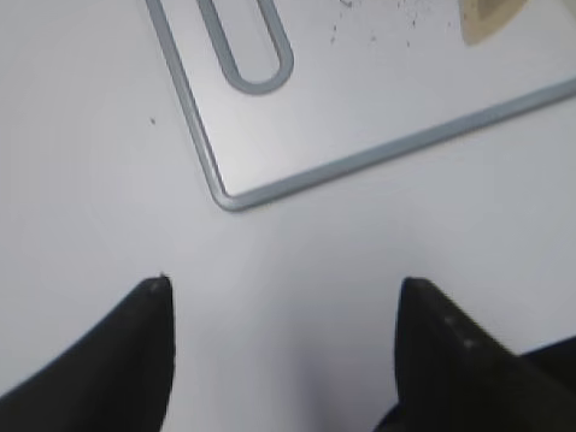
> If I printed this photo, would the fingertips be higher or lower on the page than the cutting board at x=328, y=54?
lower
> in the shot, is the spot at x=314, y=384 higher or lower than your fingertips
lower
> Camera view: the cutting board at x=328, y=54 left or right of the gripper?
right
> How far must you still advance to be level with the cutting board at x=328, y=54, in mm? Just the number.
227
